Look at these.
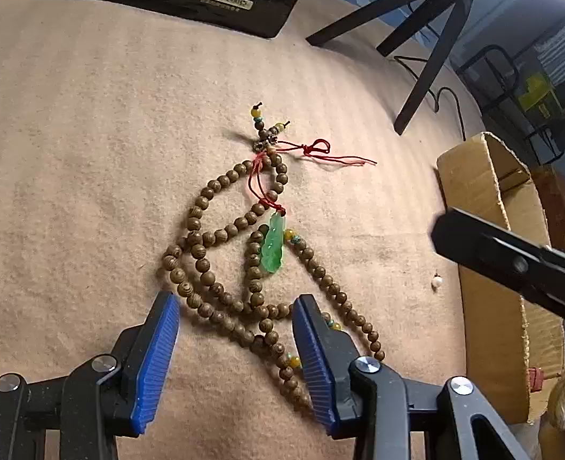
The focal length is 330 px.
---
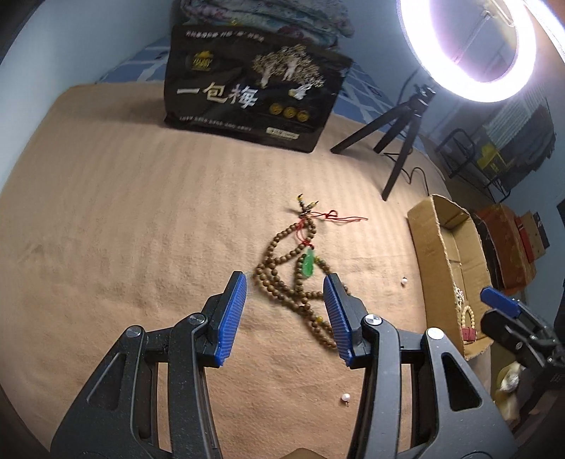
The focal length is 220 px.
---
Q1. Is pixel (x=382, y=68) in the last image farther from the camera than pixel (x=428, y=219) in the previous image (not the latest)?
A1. Yes

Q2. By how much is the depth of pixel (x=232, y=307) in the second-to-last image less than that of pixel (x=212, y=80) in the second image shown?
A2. 8.1 centimetres

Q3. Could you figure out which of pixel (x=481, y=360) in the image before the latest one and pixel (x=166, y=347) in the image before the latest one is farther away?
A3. Pixel (x=481, y=360) in the image before the latest one

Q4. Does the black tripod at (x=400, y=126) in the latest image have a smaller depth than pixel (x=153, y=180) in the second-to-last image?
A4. No

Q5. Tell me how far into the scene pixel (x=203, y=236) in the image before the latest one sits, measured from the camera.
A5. About 15.2 centimetres

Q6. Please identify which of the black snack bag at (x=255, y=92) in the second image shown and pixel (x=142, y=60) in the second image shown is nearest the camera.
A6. The black snack bag at (x=255, y=92) in the second image shown

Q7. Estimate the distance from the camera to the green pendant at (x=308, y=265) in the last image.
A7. About 22.4 centimetres

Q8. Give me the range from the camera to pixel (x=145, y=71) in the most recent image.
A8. About 35.1 centimetres

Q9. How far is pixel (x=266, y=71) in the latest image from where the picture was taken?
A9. About 23.1 centimetres

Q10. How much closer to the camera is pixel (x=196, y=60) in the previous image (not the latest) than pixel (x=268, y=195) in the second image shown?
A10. 6.8 centimetres

